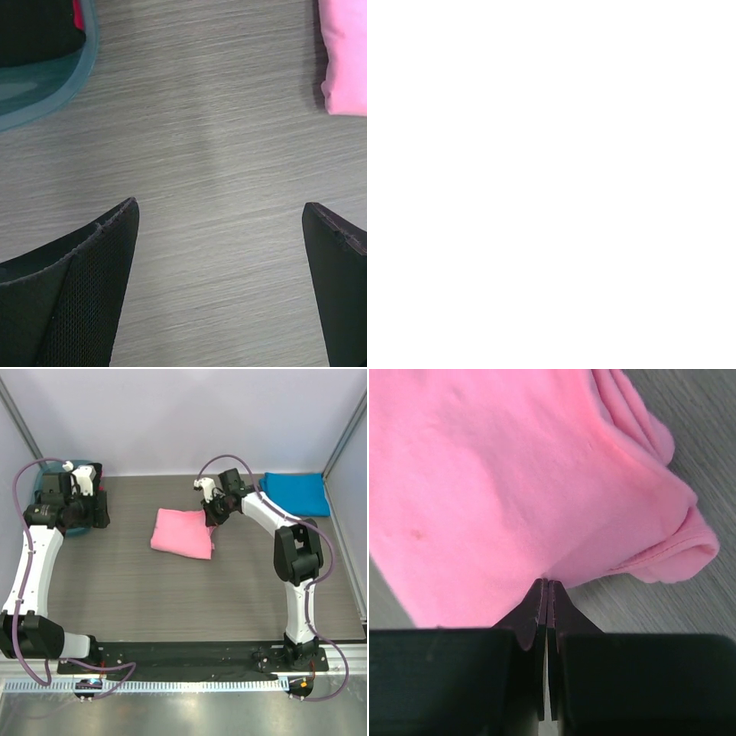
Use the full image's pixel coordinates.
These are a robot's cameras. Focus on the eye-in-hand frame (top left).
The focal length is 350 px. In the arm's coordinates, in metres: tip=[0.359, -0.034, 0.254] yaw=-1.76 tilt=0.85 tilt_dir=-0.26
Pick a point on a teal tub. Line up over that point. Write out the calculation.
Teal tub: pixel (26, 95)
Going straight down, the gripper lands at: (209, 174)
Error right in the image ≈ -0.189 m
Error up in the image ≈ 0.083 m
Image right, in the arm's axes = (cos(yaw), sin(yaw)) = (cos(-1.76), sin(-1.76)) = (-0.188, -0.982)
Image up, in the arm's axes = (-sin(yaw), cos(yaw)) = (0.982, -0.188)
Move = error right × image right + error up × image up = -0.189 × (-0.188, -0.982) + 0.083 × (0.982, -0.188) = (0.117, 0.170) m
Target = tip + move = (0.359, -0.034) + (0.117, 0.170) = (0.476, 0.136) m
Distance to move = √(0.117² + 0.170²) = 0.206 m
Lined up already (within 0.02 m)? 0.206 ≥ 0.02, so no
